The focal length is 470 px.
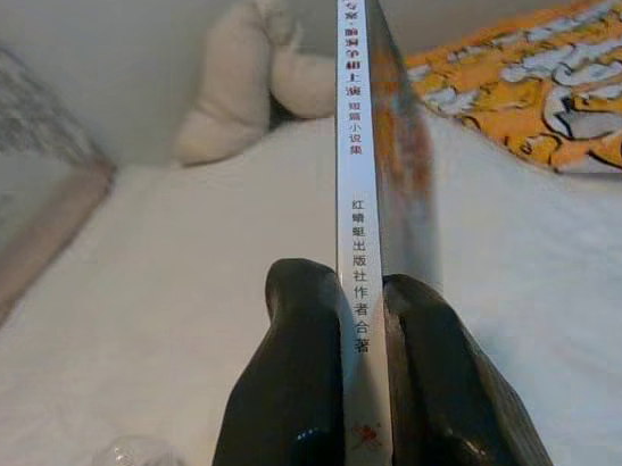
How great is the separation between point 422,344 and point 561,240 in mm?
435

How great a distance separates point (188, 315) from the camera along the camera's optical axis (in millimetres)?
567

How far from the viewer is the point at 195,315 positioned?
0.562 meters

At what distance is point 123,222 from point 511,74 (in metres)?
0.821

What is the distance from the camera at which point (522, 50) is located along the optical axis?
0.978 m

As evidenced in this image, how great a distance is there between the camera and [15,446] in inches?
18.20

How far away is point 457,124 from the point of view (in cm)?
78.6

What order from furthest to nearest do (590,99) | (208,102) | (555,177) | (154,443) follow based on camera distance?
(208,102), (590,99), (555,177), (154,443)

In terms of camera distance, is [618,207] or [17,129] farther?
[17,129]

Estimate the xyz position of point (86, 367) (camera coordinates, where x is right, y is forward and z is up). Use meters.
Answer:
(-0.264, 0.544, -0.159)

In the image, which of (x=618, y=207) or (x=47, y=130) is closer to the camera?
(x=618, y=207)

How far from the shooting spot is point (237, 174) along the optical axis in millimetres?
954

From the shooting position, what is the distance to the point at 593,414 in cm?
29.1

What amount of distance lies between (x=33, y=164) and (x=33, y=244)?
0.227m

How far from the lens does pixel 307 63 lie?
3.517ft

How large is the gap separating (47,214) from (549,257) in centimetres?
98.2

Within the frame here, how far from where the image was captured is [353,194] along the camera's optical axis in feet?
0.356

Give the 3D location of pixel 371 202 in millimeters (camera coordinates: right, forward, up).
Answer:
(14, 107, 7)

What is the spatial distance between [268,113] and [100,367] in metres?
0.759

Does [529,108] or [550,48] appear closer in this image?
[529,108]

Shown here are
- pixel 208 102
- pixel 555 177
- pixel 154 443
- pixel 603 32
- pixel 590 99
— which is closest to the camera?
pixel 154 443

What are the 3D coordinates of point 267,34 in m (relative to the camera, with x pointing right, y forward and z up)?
(-0.098, 1.059, 0.450)

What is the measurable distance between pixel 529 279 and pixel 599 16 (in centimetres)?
88.7
